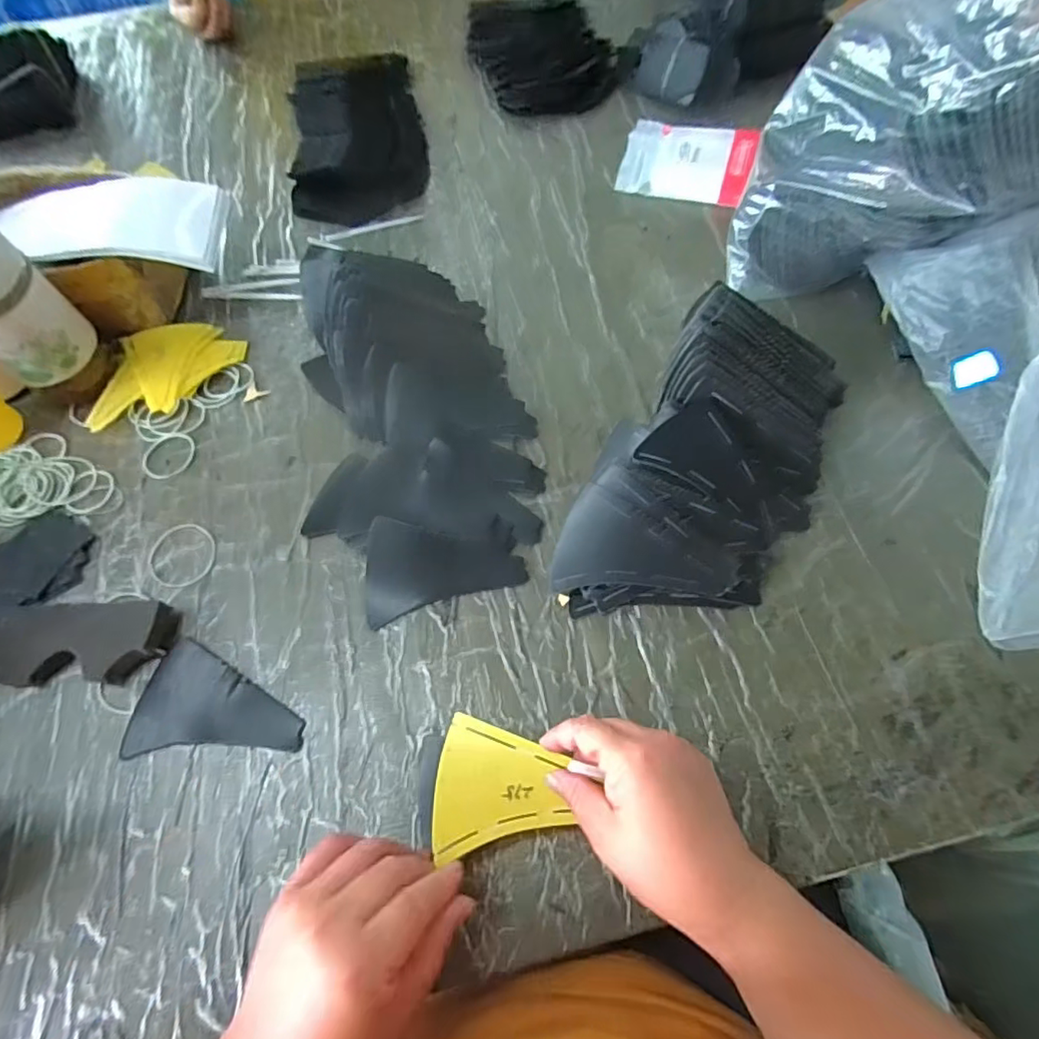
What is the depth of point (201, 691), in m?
0.404
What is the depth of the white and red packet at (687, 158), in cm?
62.8
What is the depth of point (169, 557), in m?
0.463
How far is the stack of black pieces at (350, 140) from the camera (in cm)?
67.4
